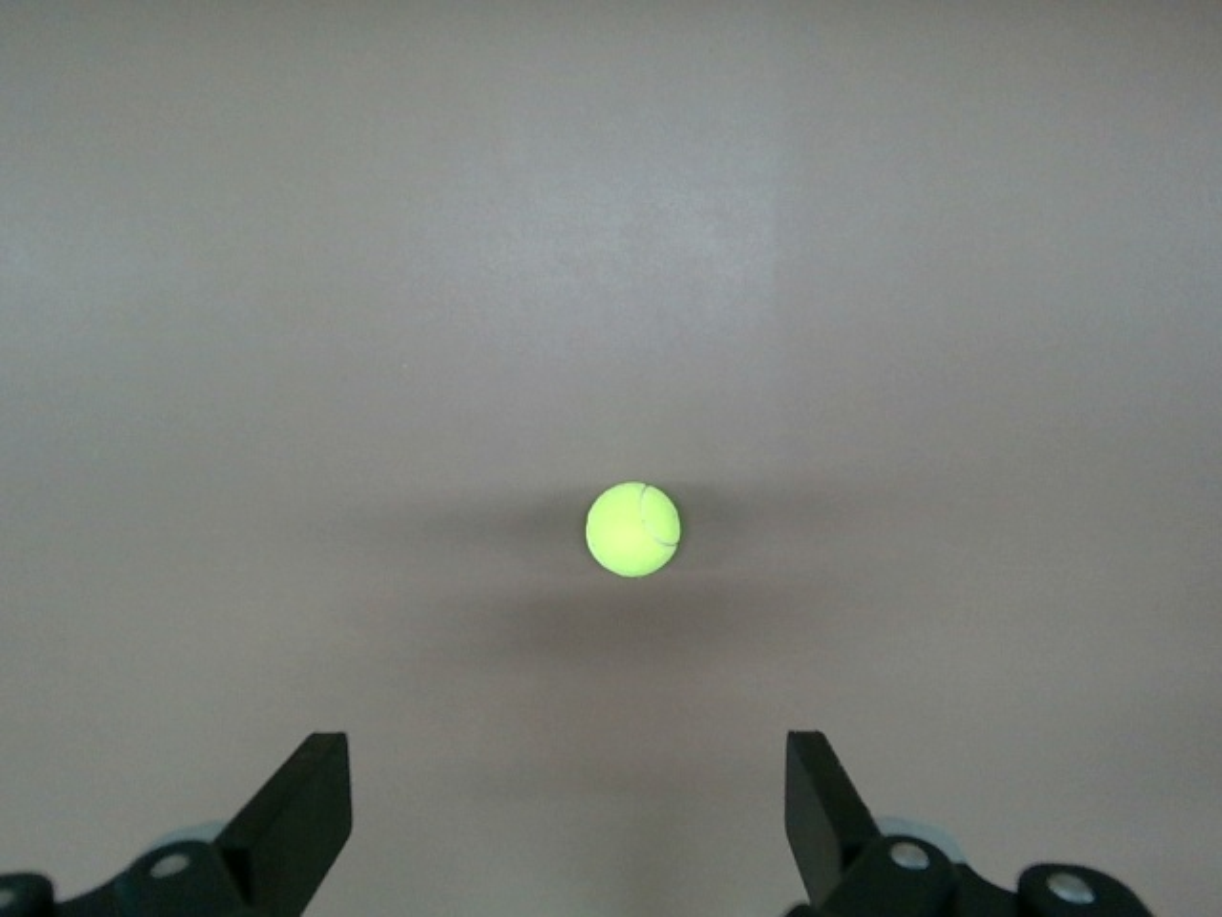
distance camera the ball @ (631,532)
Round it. Measured from the camera, the ball @ (631,532) is 19 inches away.
